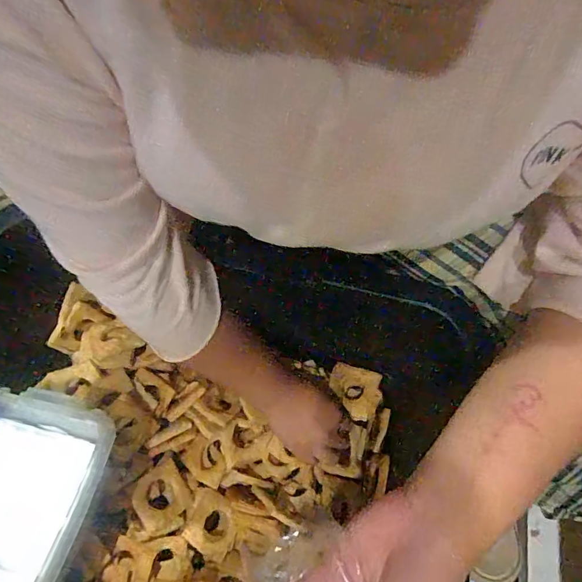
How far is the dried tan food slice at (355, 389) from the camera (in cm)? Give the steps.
Edge pixels: (355, 367), (355, 421)
Real span ≈ 6.6 cm
Span in the image = 421 − 367 = 54 px
Focal length ≈ 440 px
Depth = focal length × real span / span in the image = 440 × 6.6 / 54 = 53.8 cm
